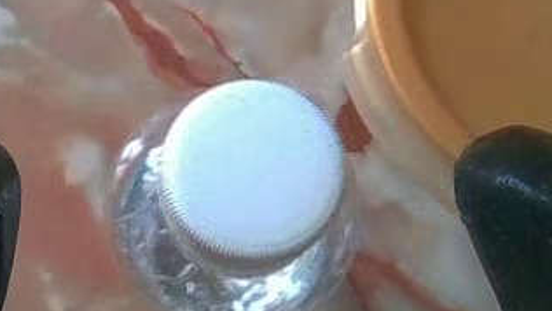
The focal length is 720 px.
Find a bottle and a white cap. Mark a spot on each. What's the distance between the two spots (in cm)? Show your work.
Bottle: at (229, 194), depth ~ 10.4 cm
White cap: at (252, 158), depth ~ 10.6 cm
Offset across the image ~ 0.6 cm
Depth offset = 10.6 - 10.4 = 0.2 cm
Straight-line distance = sqrt(offset across the image**2 + depth offset**2) = sqrt(0.6**2 + 0.2**2) = 0.6 cm
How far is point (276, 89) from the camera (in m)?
0.11
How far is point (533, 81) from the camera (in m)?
0.20
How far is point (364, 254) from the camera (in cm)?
23.7
